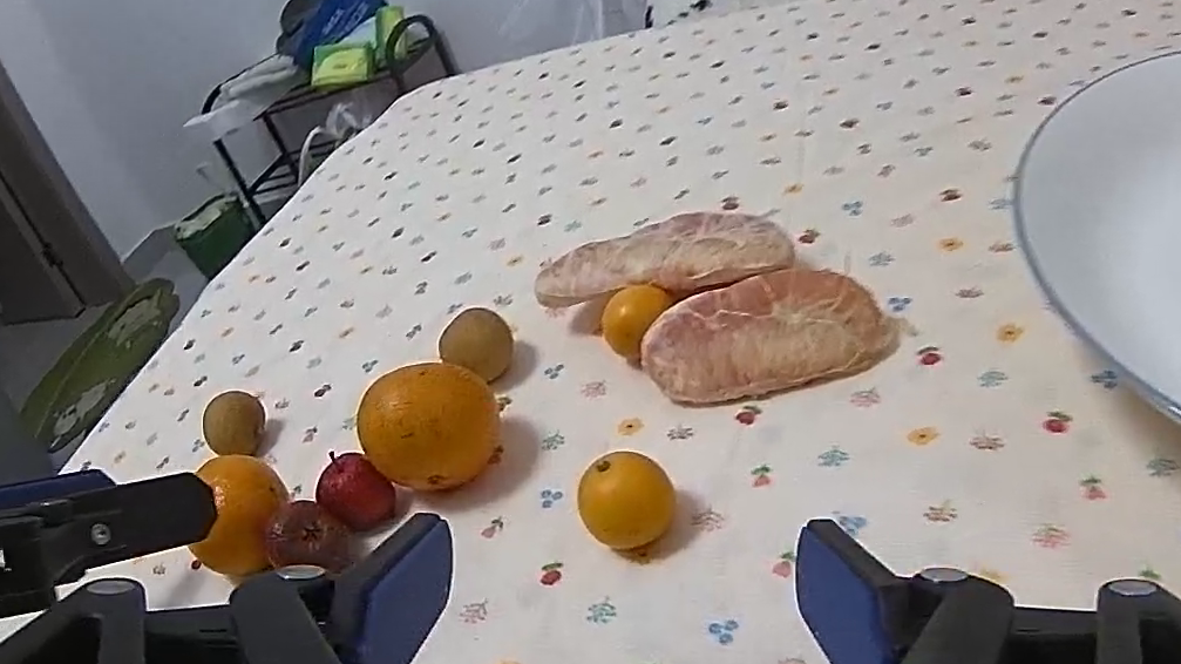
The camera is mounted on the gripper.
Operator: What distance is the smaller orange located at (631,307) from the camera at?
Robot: 0.283 meters
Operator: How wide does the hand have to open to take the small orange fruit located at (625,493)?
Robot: 0.025 meters
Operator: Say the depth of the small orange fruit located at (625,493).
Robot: 0.222 meters
